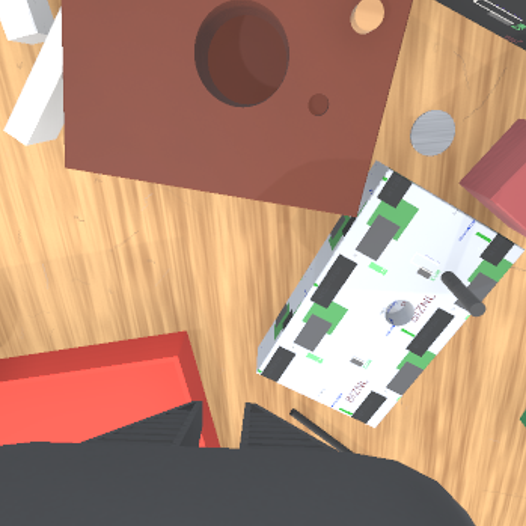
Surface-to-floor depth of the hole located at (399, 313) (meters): 0.015
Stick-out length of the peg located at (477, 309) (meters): 0.036
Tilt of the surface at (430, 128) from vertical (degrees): 90
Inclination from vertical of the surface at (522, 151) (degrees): 0
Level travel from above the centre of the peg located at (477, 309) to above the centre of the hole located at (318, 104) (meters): 0.108
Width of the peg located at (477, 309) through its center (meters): 0.007
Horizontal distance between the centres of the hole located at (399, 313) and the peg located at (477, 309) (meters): 0.029
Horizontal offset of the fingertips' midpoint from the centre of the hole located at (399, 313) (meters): 0.082
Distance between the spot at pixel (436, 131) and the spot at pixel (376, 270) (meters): 0.073
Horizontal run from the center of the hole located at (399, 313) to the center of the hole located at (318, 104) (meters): 0.113
